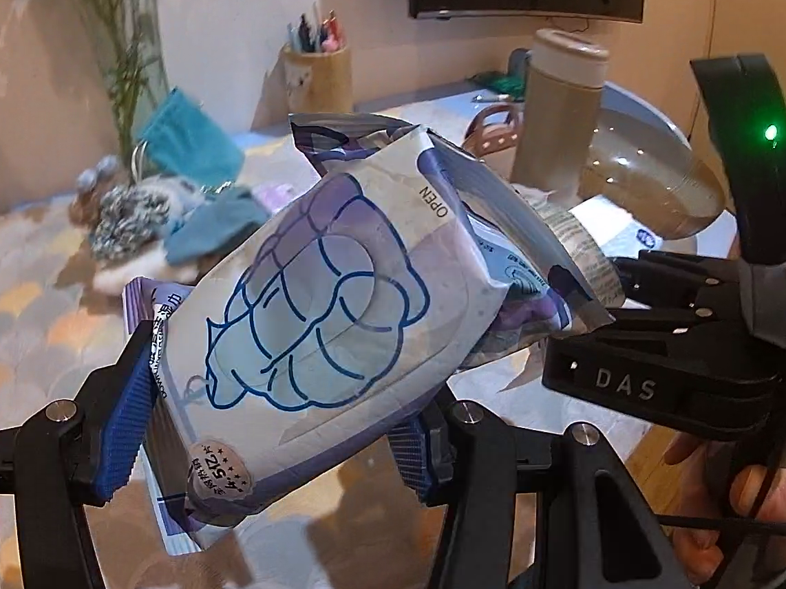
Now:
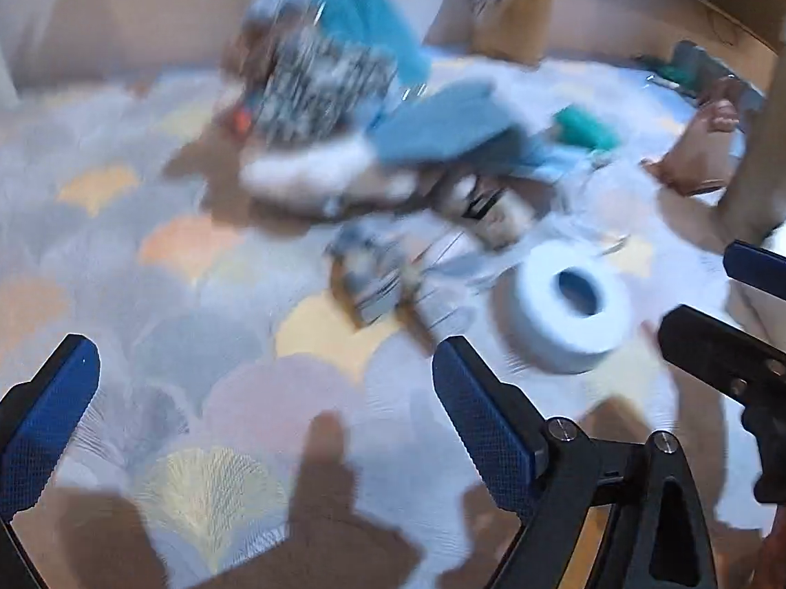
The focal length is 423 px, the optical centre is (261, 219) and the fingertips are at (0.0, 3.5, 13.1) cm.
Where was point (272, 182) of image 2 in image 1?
[110, 286]
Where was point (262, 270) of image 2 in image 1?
[118, 336]
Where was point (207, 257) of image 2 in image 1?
[86, 334]
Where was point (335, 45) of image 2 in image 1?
[132, 194]
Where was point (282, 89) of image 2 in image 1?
[105, 229]
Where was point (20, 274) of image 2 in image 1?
out of view
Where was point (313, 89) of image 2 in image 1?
[122, 225]
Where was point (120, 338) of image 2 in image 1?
[42, 389]
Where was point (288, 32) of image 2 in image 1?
[105, 190]
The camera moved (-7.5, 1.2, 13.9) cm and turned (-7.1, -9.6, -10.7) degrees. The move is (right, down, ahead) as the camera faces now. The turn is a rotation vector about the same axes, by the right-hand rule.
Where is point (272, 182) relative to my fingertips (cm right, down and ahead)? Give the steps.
Match in image 1: (110, 286)
Lens distortion: too large to triangulate
Estimated depth ≈ 20.4 cm
Right of the camera = (x − centre x) × depth ÷ focal length = (272 − 261) × 20.4 ÷ 423 = 0.5 cm
Down from the camera = (y − centre y) × depth ÷ focal length = (182 − 219) × 20.4 ÷ 423 = -1.8 cm
From the fingertips = (right, down, depth) − fingertips = (0.5, -1.8, 20.4) − (0.0, 3.5, 13.1) = (0.5, -5.3, 7.3) cm
If I closed now, would that point be between the fingertips? no
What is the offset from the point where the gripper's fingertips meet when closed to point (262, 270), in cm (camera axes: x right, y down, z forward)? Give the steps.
Match in image 1: (118, 336)
Lens distortion: too large to triangulate
Estimated depth ≈ 20.7 cm
Right of the camera = (x − centre x) × depth ÷ focal length = (262 − 261) × 20.7 ÷ 423 = 0.0 cm
Down from the camera = (y − centre y) × depth ÷ focal length = (270 − 219) × 20.7 ÷ 423 = 2.5 cm
From the fingertips = (right, down, depth) − fingertips = (0.0, 2.5, 20.7) − (0.0, 3.5, 13.1) = (0.0, -1.0, 7.6) cm
If I closed now, would that point be between the fingertips? no
